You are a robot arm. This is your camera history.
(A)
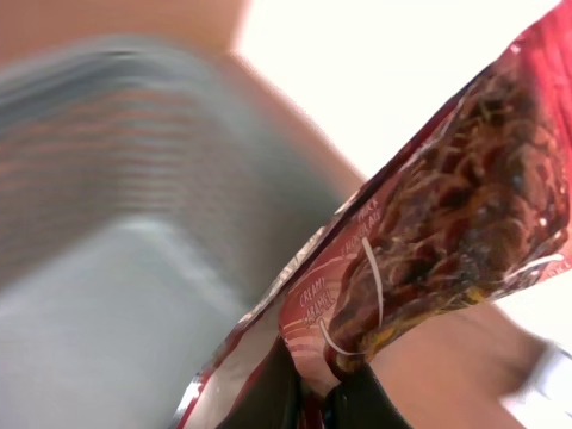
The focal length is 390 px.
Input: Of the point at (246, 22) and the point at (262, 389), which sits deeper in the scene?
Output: the point at (246, 22)
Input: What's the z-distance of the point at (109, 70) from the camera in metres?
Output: 0.308 metres
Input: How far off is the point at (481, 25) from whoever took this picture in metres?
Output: 0.459 metres
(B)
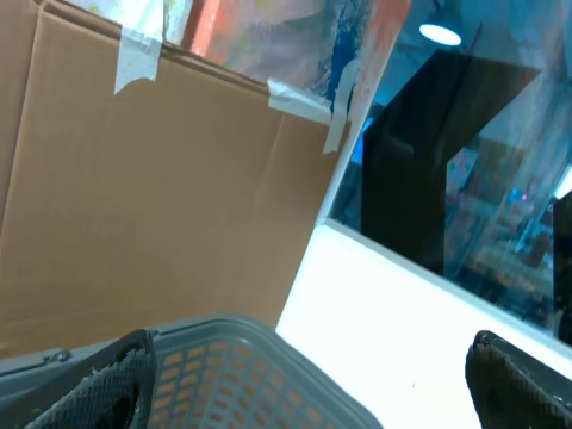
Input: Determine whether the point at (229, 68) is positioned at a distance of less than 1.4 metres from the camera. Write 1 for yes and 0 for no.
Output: 1
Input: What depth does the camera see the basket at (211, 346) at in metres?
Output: 0.538 metres
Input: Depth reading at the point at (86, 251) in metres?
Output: 0.508 metres
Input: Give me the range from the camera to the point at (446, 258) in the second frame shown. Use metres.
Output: 0.746 metres
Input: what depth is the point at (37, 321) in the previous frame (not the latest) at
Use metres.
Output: 0.424 metres
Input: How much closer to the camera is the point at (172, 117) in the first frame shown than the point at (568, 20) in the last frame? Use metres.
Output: 0.279 metres
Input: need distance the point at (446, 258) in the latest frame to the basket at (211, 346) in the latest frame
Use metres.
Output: 0.477 metres
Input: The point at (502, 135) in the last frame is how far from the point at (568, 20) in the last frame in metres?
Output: 0.212 metres
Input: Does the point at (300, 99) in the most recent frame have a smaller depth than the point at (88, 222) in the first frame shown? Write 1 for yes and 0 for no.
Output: 0
